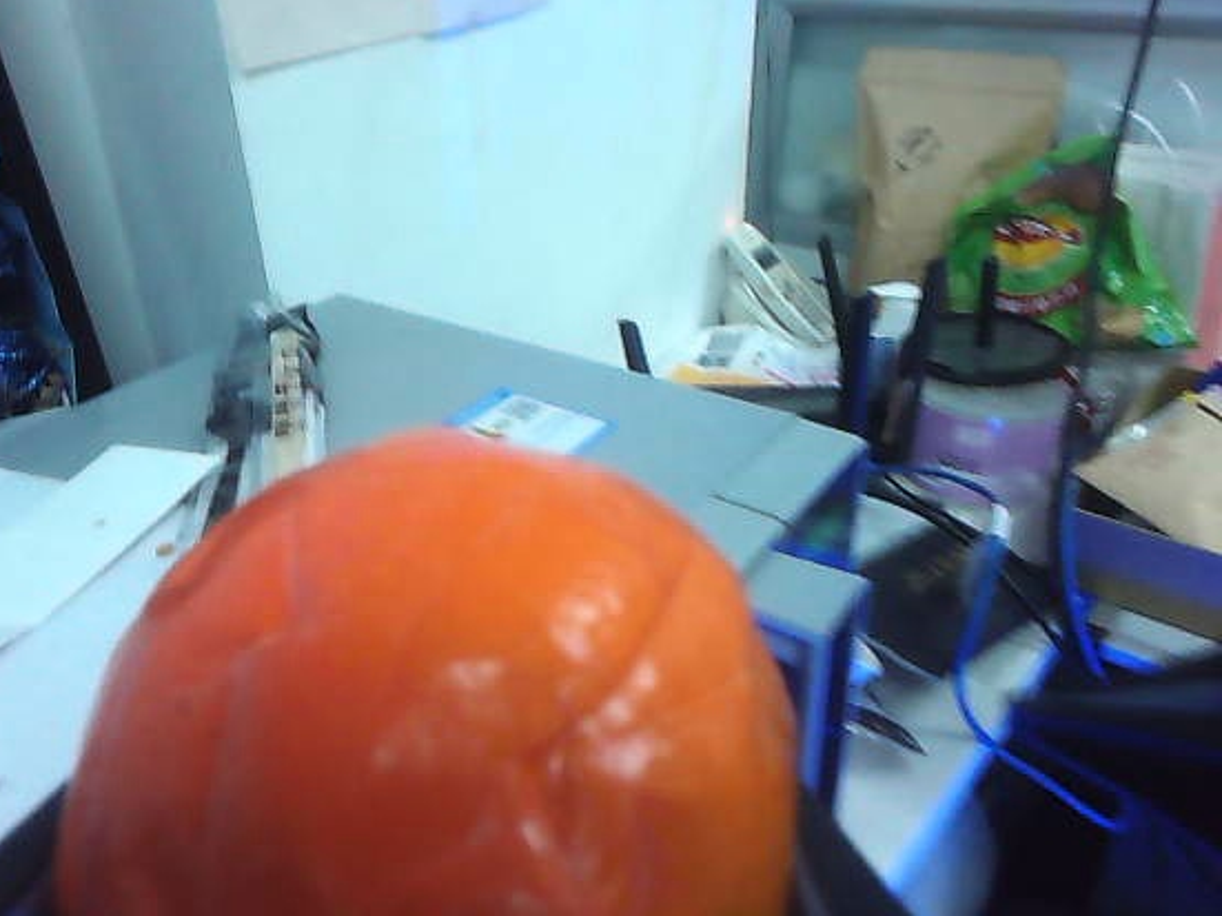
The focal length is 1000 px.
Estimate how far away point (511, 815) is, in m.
0.07
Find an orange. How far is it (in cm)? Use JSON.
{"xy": [438, 686], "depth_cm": 7.5}
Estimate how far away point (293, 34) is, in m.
0.63
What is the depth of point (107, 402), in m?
0.48
